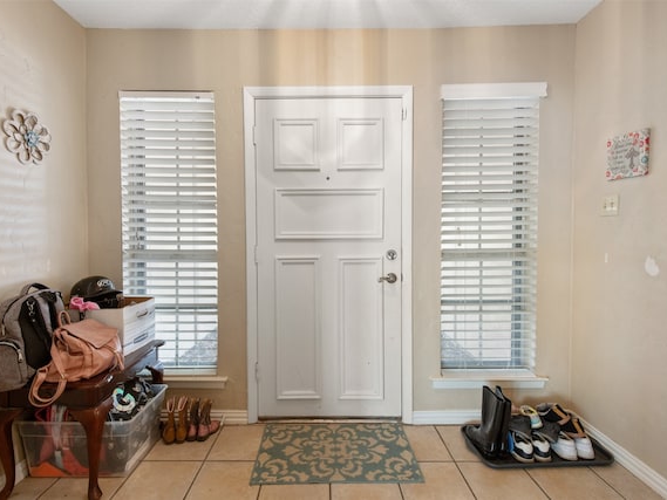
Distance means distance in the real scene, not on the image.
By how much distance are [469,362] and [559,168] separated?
52.4 inches

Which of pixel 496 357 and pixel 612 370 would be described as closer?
pixel 612 370

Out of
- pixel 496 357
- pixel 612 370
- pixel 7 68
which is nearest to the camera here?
pixel 7 68

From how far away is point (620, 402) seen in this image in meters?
1.85

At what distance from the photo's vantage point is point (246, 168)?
213 cm

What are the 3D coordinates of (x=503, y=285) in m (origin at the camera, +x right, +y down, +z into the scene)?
(1.07, 0.22, 2.22)

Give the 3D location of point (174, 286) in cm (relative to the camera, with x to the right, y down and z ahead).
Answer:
(-101, 23, 217)

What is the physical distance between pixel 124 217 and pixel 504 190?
2388mm

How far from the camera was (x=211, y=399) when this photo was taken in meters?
2.15

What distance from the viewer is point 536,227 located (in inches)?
86.6

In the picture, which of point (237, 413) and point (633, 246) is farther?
point (237, 413)

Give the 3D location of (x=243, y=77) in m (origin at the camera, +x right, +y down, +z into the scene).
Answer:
(-0.56, -1.06, 2.11)

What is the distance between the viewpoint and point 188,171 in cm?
215

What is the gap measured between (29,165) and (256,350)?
156cm

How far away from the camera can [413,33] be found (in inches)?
83.4

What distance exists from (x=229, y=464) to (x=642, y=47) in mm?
2920

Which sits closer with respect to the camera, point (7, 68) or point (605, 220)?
point (7, 68)

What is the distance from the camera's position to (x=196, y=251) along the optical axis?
7.16 feet

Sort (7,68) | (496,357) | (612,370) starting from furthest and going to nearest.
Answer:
(496,357), (612,370), (7,68)

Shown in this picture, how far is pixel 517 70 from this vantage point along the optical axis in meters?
2.15

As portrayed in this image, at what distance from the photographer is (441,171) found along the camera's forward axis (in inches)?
85.0

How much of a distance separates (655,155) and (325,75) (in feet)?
5.68

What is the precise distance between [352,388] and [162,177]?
178cm
